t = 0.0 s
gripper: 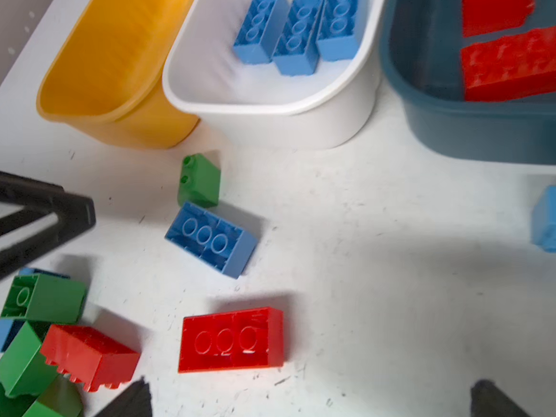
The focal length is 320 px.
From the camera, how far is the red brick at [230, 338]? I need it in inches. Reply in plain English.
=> Measured from the camera, the red brick at [230, 338] is 7.8 inches away.
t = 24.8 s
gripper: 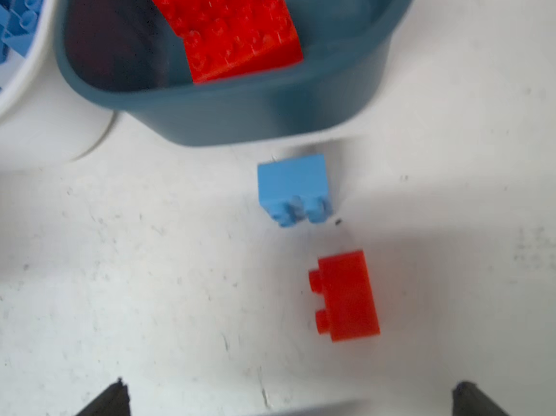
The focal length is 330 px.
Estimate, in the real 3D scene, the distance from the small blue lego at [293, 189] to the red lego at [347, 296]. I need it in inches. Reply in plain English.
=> The direct distance between the small blue lego at [293, 189] and the red lego at [347, 296] works out to 1.9 inches.
